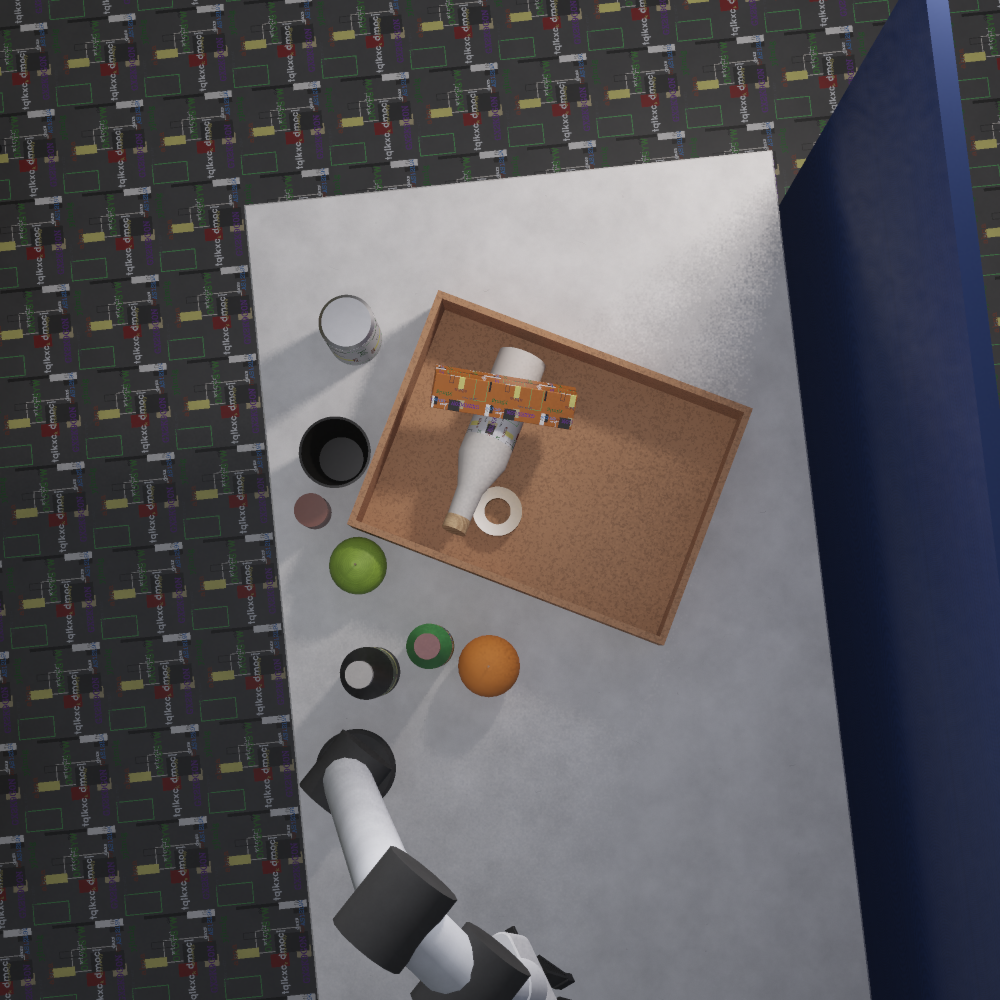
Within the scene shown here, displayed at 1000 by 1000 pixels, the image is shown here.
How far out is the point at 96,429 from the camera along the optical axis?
3123 millimetres

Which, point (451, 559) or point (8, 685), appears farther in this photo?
point (8, 685)

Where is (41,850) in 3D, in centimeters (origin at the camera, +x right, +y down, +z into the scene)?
(-77.5, 59.2, 306.7)

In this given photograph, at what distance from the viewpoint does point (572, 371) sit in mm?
2230

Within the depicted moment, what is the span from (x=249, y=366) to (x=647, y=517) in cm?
112.8

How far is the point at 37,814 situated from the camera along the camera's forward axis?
307.2cm

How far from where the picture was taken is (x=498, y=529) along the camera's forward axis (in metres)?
2.196

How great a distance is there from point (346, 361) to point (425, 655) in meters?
0.384

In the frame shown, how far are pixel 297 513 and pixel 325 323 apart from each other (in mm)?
233

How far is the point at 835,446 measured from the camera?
7.733 feet

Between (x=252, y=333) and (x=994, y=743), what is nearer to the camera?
(x=994, y=743)

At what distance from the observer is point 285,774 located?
10.078 ft

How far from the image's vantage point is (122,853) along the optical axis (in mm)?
3065

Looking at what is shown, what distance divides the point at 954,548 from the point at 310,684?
0.819m

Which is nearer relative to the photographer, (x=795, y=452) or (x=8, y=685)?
(x=795, y=452)

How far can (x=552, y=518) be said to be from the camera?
7.269ft

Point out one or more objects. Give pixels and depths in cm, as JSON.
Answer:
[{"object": "bottle", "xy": [369, 672], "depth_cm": 197.6}, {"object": "cylinder", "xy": [312, 511], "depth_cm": 217.7}]

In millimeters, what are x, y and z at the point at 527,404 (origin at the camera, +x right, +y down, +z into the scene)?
(32, -112, 2129)
